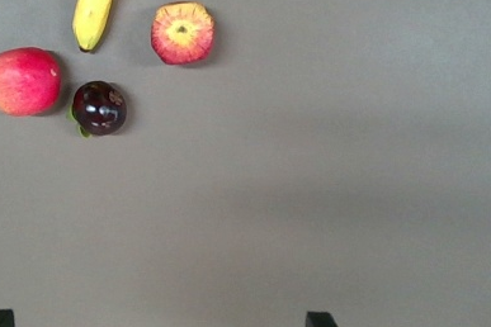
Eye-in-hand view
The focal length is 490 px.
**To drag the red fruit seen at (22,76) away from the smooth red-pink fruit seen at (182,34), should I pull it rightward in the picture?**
no

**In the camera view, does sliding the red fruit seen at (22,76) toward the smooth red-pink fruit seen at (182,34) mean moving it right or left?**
right

